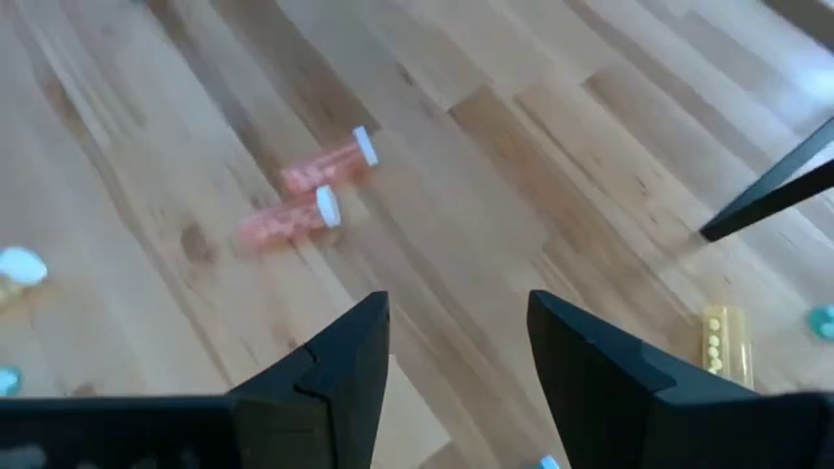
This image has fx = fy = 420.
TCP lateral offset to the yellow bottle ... 17.0 centimetres right
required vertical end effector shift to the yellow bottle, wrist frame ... 9.4 centimetres down
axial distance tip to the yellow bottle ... 11.9 centimetres
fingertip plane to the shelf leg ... 11.6 centimetres
